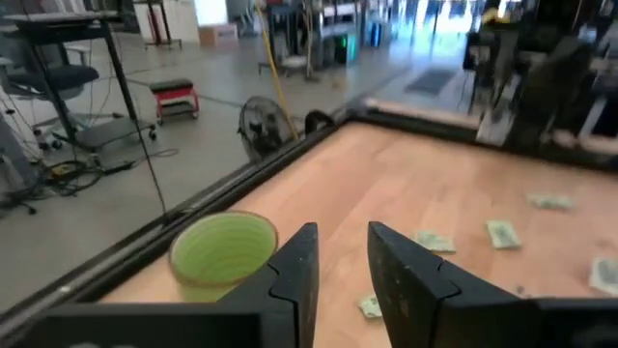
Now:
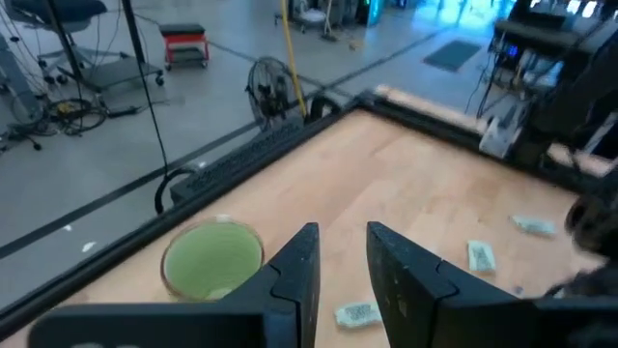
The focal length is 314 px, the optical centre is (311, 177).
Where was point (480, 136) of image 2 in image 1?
[475, 129]
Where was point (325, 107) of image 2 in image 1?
[319, 122]
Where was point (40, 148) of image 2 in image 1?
[35, 212]
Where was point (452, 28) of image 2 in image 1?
[426, 60]
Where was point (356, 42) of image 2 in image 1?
[338, 80]
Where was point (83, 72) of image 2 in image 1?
[77, 135]
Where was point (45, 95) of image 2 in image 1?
[40, 160]
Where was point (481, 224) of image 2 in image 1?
[495, 206]
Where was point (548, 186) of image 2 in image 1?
[554, 165]
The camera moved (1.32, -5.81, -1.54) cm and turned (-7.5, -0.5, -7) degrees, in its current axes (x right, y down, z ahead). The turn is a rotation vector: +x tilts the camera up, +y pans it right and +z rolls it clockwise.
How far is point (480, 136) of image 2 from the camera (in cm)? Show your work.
Same point in image 1: (475, 129)
Lens distortion: small
With the camera's turn undone = (475, 129) rotated by (7.5, 0.5, 7) degrees = (490, 107)
Shift in y = 107 − 136 = -29 px
Pixels from centre = 107 − 177 = -70 px
Depth = (focal length × move down − pixels from centre × move ahead) ÷ shift = (314 × (-5.81) − (-70) × (-1.54)) ÷ (-29) = (-1824.34 − 107.8) ÷ (-29) = -1932.14 ÷ (-29) = 66.6 cm
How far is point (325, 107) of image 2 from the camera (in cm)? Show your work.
Same point in image 1: (319, 122)
Lens distortion: small
With the camera's turn undone = (319, 122) rotated by (7.5, 0.5, 7) degrees = (331, 80)
Shift in y = 80 − 107 = -27 px
Pixels from centre = 80 − 177 = -97 px
Depth = (focal length × move down − pixels from centre × move ahead) ÷ shift = (314 × (-5.81) − (-97) × (-1.54)) ÷ (-27) = (-1824.34 − 149.38) ÷ (-27) = -1973.72 ÷ (-27) = 73.1 cm
